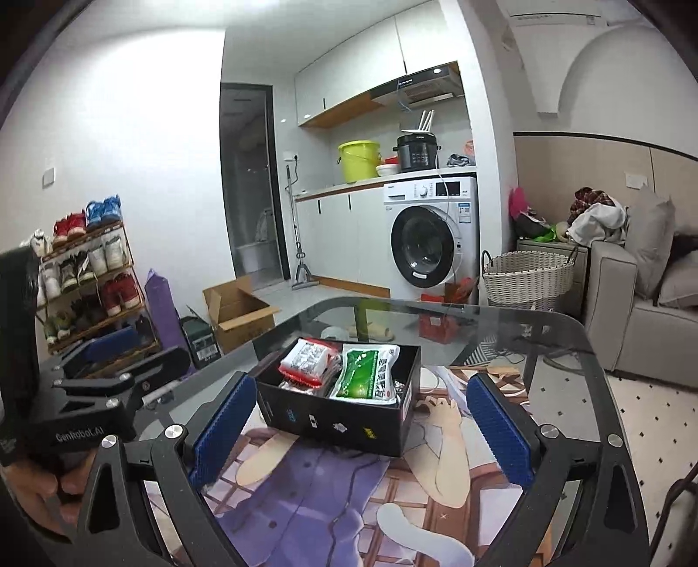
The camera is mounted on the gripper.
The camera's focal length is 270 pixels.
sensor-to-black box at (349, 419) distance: 0.246 meters
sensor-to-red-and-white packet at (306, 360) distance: 0.303 meters
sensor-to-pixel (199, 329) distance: 1.188 meters
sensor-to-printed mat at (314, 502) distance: 0.195 meters
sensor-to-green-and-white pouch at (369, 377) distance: 0.280 meters
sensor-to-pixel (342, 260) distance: 2.198 meters
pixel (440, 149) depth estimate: 1.733 meters
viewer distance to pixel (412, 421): 0.291 meters
